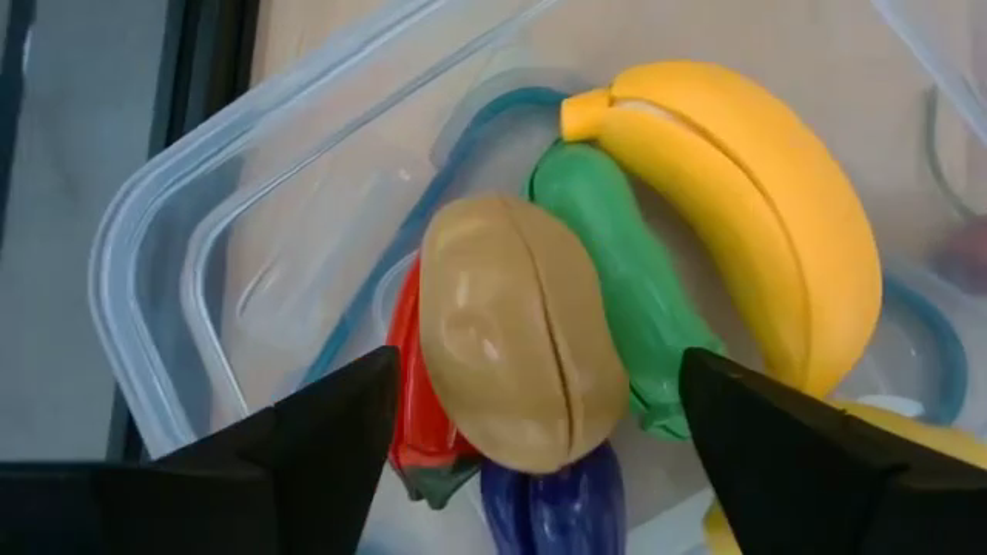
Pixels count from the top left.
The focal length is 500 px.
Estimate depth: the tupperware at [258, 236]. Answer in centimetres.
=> Approx. 17.4 centimetres
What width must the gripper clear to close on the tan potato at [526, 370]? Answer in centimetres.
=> Approx. 3.9 centimetres
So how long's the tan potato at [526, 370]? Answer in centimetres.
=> Approx. 5.9 centimetres
